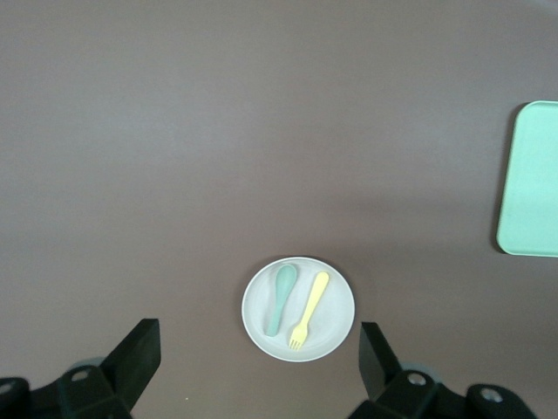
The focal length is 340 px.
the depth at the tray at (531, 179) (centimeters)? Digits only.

58.8

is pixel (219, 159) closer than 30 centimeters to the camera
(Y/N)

N

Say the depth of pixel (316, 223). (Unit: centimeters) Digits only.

59.9

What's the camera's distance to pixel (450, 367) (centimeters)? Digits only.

64.2

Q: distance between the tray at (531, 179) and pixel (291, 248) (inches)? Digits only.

17.3

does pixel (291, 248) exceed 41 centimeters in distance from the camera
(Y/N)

Y

